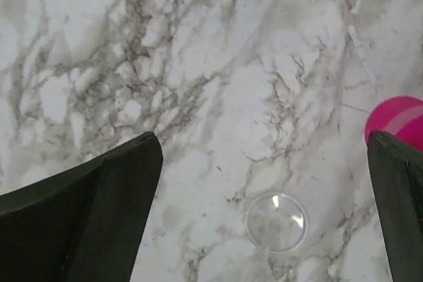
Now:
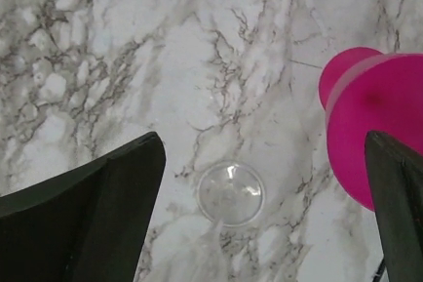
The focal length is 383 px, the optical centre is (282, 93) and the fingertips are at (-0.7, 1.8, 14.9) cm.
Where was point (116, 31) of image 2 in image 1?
[189, 67]
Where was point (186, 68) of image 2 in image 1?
[246, 104]
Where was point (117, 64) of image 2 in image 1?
[187, 96]
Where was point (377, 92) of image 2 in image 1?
[419, 138]
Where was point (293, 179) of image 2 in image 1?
[336, 213]
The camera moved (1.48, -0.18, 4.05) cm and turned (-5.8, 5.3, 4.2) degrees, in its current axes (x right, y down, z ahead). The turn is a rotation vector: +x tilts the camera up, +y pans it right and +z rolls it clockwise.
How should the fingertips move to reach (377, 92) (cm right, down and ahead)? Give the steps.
Same point in image 1: (419, 138)
Lens distortion: small
Corrected for the turn = (419, 138) rotated by (5.8, -5.3, -4.2) degrees = (381, 90)
Parallax in x = 381 - 377 = 4 px, too small to triangulate
Depth ≈ 18.5 cm
Right of the camera = (x - centre x) * depth / focal length = (377 - 282) * 18.5 / 383 = 4.6 cm
Down from the camera = (y - centre y) * depth / focal length = (92 - 93) * 18.5 / 383 = 0.0 cm
Offset = (right, down, depth) - fingertips = (4.6, 0.0, 18.5) - (-0.7, 1.8, 14.9) = (5.3, -1.8, 3.6) cm
If I closed now, would that point be between the fingertips? no
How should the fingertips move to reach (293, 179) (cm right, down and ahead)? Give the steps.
Same point in image 1: (336, 213)
Lens distortion: small
Corrected for the turn = (336, 213) rotated by (5.8, -5.3, -4.2) degrees = (306, 168)
Parallax in x = 306 - 293 = 13 px
Pixels from centre = 306 - 282 = 24 px
Depth = (focal length * move right - pixels from centre * move ahead) / parallax = (383 * 1.48 - 24 * 4.05) / 13 = (566.84 - 97.2) / 13 = 469.64 / 13 = 36.1 cm
Right of the camera = (x - centre x) * depth / focal length = (293 - 282) * 36.1 / 383 = 1.0 cm
Down from the camera = (y - centre y) * depth / focal length = (179 - 93) * 36.1 / 383 = 8.1 cm
Offset = (right, down, depth) - fingertips = (1.0, 8.1, 36.1) - (-0.7, 1.8, 14.9) = (1.7, 6.3, 21.2) cm
If I closed now, would that point be between the fingertips? no
